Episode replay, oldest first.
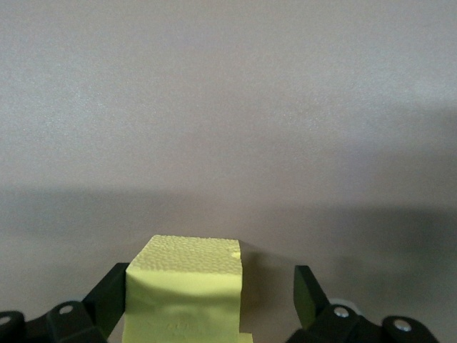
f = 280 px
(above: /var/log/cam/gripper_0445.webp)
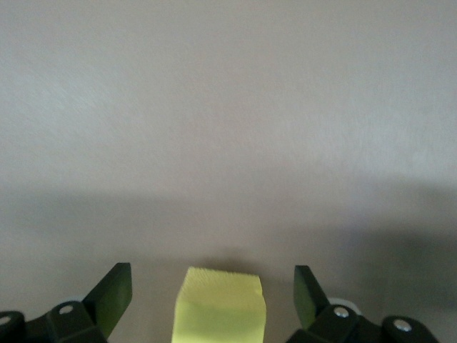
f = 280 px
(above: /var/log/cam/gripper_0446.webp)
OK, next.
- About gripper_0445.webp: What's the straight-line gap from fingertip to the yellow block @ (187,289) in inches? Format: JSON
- {"value_in": 1.4}
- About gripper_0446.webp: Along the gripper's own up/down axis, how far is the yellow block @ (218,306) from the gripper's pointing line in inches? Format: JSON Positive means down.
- {"down_in": 0.8}
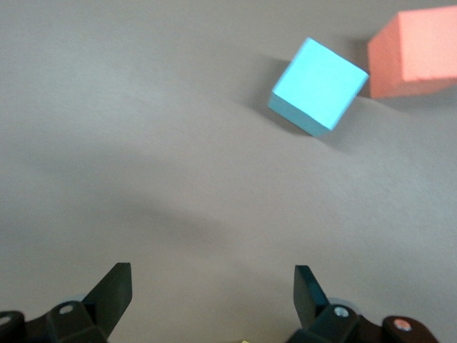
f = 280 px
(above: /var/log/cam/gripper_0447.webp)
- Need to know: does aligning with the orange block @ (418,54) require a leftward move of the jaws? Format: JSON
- {"value": false}
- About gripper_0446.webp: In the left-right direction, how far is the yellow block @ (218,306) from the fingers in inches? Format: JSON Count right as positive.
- {"right_in": 0.1}
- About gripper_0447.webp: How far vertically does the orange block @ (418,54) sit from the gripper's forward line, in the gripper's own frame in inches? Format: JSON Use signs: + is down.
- {"down_in": -6.2}
